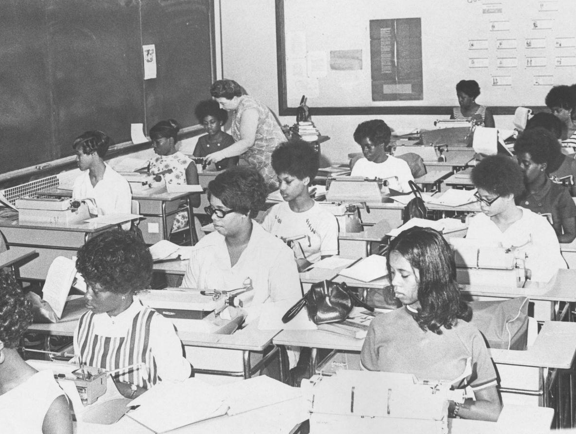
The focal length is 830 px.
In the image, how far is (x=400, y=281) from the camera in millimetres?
2391

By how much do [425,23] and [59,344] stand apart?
17.7ft

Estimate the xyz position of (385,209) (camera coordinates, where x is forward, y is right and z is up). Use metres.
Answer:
(5.28, 0.62, 0.05)

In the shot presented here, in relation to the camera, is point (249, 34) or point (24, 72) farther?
point (249, 34)

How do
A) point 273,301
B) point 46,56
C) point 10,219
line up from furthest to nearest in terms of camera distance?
point 46,56 > point 10,219 > point 273,301

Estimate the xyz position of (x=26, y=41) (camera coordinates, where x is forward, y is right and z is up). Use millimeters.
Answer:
(5867, -1855, 1246)

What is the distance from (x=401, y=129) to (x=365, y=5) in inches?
56.6

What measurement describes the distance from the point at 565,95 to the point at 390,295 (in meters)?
4.24

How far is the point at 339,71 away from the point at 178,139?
6.84 ft

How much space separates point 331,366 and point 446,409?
1.09 m

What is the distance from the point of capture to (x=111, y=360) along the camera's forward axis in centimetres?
276

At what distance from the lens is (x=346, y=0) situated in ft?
28.5

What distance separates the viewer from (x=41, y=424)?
6.85 ft

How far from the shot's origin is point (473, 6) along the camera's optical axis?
27.1 feet

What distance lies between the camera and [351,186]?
539 cm

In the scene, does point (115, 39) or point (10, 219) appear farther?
point (115, 39)

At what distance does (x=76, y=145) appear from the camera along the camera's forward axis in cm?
529

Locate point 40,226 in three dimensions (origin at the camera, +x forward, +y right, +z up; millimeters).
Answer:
(4881, -1464, -54)

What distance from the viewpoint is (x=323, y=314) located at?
3.16 metres

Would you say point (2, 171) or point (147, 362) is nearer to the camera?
point (147, 362)

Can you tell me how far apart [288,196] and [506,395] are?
6.29 ft

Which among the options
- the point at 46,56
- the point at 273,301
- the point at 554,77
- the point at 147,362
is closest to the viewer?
the point at 147,362

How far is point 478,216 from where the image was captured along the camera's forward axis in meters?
3.95
